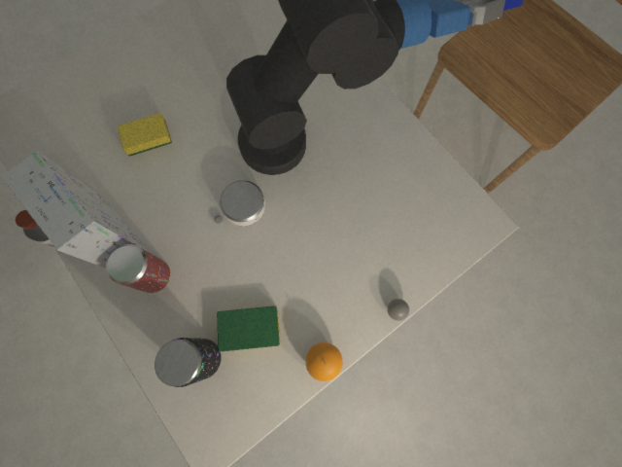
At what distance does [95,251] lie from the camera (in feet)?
2.065

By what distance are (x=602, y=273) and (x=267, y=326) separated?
4.571 feet

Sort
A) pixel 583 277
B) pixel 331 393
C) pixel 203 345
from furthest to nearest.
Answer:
pixel 583 277 → pixel 331 393 → pixel 203 345

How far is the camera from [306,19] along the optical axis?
1.667 ft

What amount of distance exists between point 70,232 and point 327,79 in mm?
591

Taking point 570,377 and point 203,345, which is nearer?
point 203,345

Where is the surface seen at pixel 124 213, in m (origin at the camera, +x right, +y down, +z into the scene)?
(-0.368, -0.039, 0.788)

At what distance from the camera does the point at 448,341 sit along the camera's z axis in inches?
55.57

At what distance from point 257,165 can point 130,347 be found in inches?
16.11

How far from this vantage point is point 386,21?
587 mm

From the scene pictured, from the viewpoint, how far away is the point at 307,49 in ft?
1.705

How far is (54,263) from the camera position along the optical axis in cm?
147.2

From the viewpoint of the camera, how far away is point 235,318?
2.332 feet

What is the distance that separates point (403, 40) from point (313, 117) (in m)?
0.274

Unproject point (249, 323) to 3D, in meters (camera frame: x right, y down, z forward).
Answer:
(-0.110, 0.160, 0.709)

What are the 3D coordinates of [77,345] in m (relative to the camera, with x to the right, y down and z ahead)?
(-0.819, 0.393, 1.396)

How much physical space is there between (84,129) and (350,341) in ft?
2.278

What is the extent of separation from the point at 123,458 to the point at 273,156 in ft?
3.812

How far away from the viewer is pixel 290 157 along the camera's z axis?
0.785m

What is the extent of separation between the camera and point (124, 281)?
24.82 inches

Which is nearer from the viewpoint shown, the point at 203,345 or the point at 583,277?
the point at 203,345

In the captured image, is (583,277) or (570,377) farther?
(583,277)

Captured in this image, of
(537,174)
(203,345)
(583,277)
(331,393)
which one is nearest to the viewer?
(203,345)
